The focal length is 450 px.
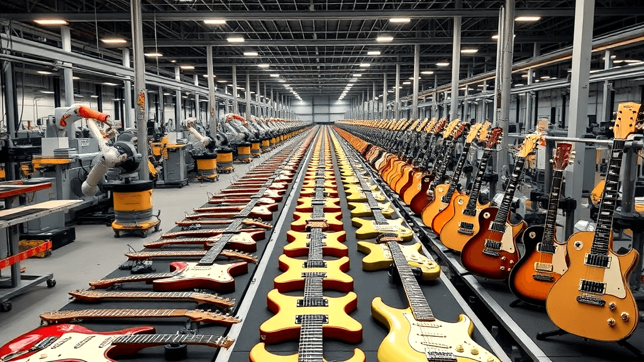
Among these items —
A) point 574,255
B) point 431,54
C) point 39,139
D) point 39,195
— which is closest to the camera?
point 574,255

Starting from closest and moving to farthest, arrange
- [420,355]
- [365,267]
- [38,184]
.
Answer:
[420,355], [365,267], [38,184]

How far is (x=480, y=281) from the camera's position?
3.77m

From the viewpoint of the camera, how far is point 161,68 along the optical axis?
2633 centimetres

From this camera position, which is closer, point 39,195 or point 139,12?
point 39,195

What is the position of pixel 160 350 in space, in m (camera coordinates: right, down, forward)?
(-0.82, 0.86, 2.27)

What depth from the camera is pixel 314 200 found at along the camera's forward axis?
238 inches

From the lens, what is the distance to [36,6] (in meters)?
14.0

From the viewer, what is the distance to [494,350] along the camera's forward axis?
7.68 ft

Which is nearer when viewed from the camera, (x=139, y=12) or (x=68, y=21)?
(x=139, y=12)

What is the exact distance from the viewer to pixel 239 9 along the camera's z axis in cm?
1570

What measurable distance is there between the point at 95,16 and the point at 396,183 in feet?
31.5

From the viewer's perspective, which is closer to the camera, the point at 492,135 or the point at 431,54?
the point at 492,135

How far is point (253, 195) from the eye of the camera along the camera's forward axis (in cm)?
662

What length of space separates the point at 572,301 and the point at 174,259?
9.62 feet

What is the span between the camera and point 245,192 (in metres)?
7.18

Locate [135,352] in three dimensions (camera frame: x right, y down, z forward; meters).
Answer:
(-0.93, 0.85, 2.22)

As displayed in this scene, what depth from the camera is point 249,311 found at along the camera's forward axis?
107 inches

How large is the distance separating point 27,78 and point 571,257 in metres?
25.4

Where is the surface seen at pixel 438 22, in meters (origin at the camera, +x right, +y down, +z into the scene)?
(4.41, -6.02, 16.95)

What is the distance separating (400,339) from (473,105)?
1412 inches

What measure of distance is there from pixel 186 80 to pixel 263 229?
29088mm

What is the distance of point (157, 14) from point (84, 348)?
12.2 m
